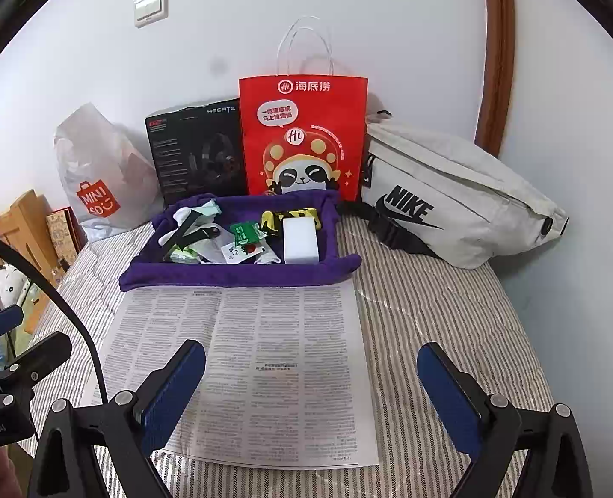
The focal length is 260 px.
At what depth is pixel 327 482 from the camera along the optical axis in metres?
0.173

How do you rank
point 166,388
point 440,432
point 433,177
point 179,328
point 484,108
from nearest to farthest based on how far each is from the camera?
point 166,388, point 440,432, point 179,328, point 433,177, point 484,108

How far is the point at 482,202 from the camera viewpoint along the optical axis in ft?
1.070

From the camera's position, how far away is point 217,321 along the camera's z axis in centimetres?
33.0

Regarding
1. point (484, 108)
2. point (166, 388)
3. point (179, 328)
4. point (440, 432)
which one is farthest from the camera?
point (484, 108)

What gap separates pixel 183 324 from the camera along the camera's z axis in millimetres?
325

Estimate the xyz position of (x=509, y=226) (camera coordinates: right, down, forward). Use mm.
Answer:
(305, -40, 310)

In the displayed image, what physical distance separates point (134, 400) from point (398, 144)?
0.472m

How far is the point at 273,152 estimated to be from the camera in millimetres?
480

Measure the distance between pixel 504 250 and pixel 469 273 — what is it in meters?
0.077

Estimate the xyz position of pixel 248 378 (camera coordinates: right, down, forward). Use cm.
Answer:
(-6.7, 14.5, 26.7)

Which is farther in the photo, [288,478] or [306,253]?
[306,253]

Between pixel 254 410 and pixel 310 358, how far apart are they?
90 mm

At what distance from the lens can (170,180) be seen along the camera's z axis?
1.681 ft

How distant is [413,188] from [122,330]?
519mm

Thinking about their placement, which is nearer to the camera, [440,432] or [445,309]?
[440,432]

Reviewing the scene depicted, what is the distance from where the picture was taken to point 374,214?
1.539 feet

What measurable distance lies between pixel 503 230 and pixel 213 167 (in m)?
0.539

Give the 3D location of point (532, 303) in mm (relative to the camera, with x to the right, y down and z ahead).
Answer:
(487, 107, 400)

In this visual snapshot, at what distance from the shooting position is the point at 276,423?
223 mm

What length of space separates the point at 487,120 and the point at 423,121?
17.2cm

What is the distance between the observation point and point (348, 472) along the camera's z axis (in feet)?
0.591
